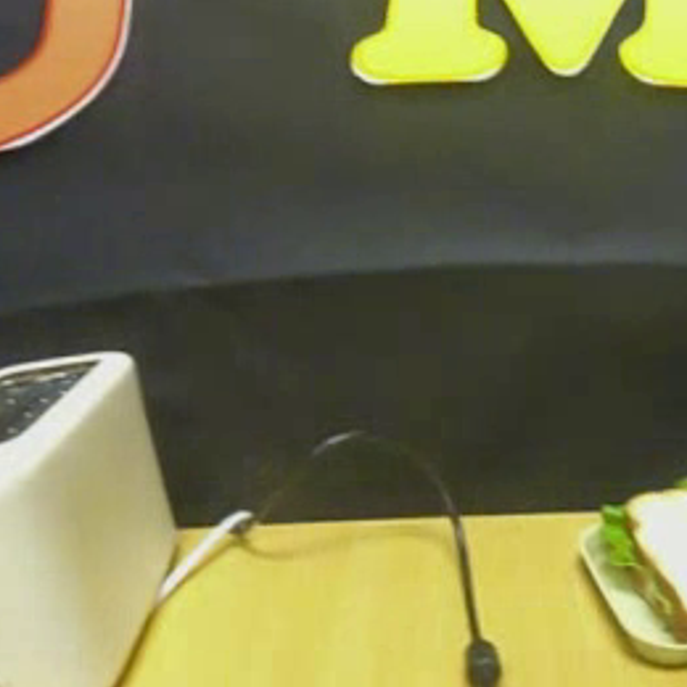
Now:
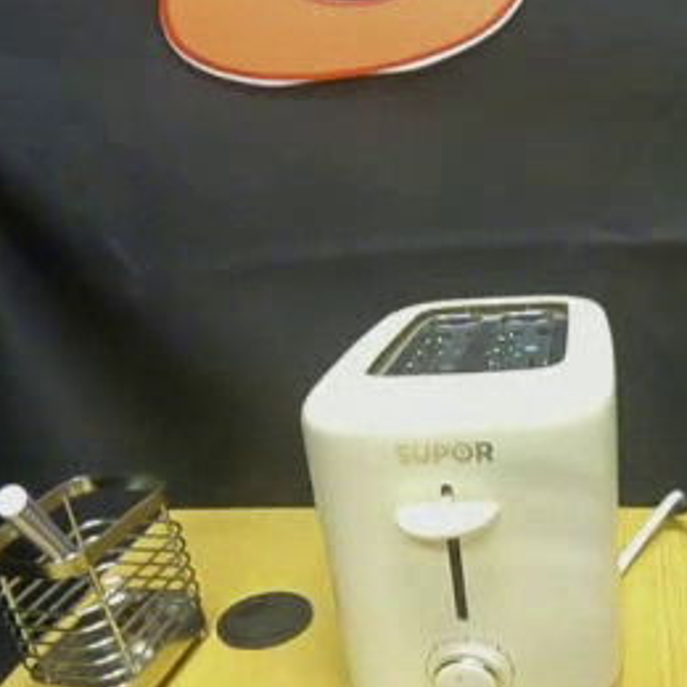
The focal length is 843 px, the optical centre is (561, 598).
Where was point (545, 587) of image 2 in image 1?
[22, 619]
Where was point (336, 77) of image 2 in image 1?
out of view
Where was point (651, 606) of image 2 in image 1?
[182, 621]
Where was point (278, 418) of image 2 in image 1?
out of view
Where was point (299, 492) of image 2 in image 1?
out of view
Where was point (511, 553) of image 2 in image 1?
out of view
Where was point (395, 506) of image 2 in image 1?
out of view
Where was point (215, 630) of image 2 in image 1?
out of view
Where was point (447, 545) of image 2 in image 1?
out of view
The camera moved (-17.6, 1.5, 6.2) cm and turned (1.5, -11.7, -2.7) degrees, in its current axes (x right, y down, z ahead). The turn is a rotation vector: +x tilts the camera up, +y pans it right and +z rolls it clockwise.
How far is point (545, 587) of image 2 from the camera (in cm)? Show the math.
Match in image 1: (22, 619)
Lens distortion: too large to triangulate
Depth by eye ≈ 31.0 cm
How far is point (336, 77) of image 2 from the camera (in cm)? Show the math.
Match in image 1: out of view, so can't triangulate
Depth by eye ≈ 44.5 cm
